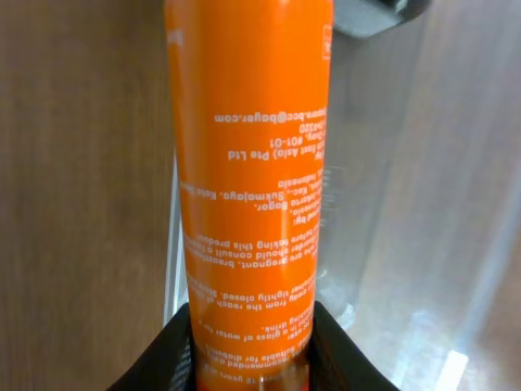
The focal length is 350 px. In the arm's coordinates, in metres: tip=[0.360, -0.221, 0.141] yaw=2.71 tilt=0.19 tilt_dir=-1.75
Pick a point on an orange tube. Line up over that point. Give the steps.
Orange tube: pixel (249, 45)
Going straight down, the gripper lands at: (252, 321)
Offset right in the image: about -0.001 m
Offset up in the image: about 0.066 m
Image right, in the arm's axes = (cos(yaw), sin(yaw)) = (cos(2.71), sin(2.71)) = (-0.908, 0.418)
Image up, in the arm's axes = (-sin(yaw), cos(yaw)) = (-0.418, -0.908)
Move = offset right * image right + offset up * image up = -0.001 * (-0.908, 0.418) + 0.066 * (-0.418, -0.908) = (-0.027, -0.060) m
New position = tip + move = (0.360, -0.221) + (-0.027, -0.060) = (0.333, -0.281) m
Length of the move = sqrt((-0.027)^2 + (-0.060)^2) = 0.066 m
Lined up before moving (within 0.02 m)? 0.066 >= 0.02, so no
